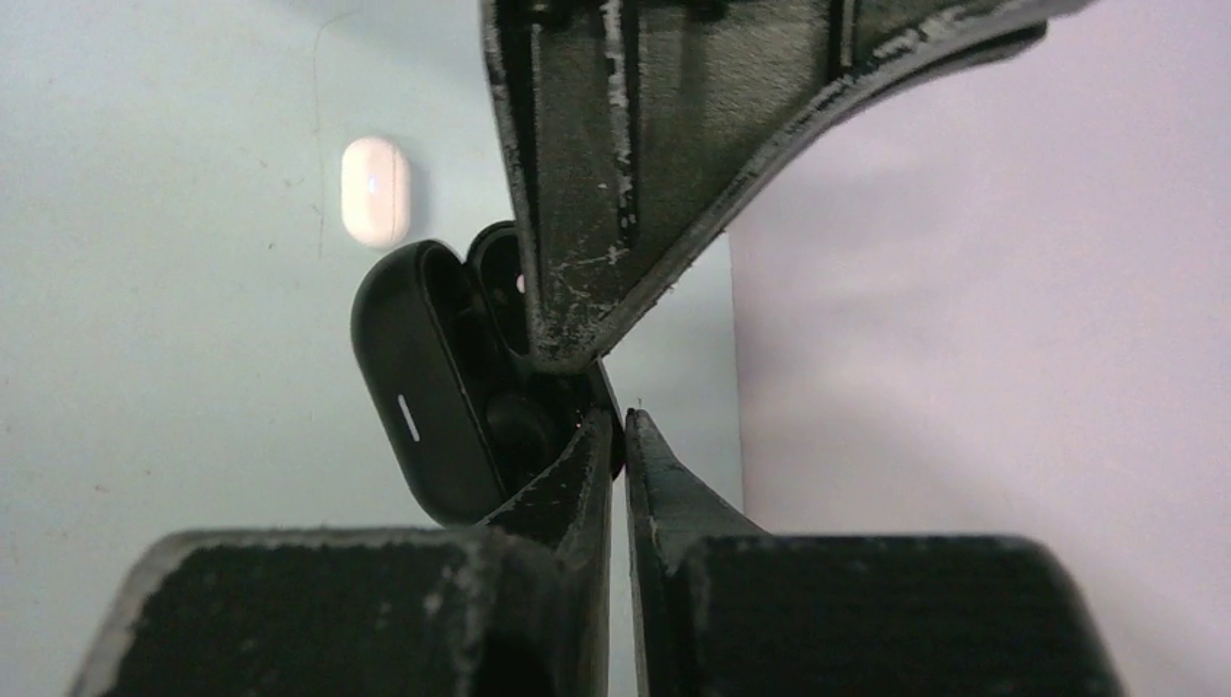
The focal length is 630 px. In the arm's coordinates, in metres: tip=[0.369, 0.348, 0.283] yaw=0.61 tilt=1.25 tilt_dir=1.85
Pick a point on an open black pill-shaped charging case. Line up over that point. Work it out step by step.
Open black pill-shaped charging case: at (427, 381)
Spot straight below the gripper: (276, 459)
Error right in the picture: about -0.048 m (measured in the arm's xy plane; from this camera angle, the point appears right of the landing spot)
Error up in the picture: about 0.004 m
Picture right, in the arm's axes = (cos(yaw), sin(yaw)) = (cos(0.61), sin(0.61)) = (0.820, 0.573)
Picture up, in the arm's axes = (-sin(yaw), cos(yaw)) = (-0.573, 0.820)
Move = error right * picture right + error up * picture up = -0.048 * (0.820, 0.573) + 0.004 * (-0.573, 0.820) = (-0.042, -0.024) m
Target = tip + move = (0.369, 0.348) + (-0.042, -0.024) = (0.327, 0.324) m
Length of the move = sqrt((-0.042)^2 + (-0.024)^2) = 0.048 m
Already lined up (within 0.02 m)? 0.048 >= 0.02, so no
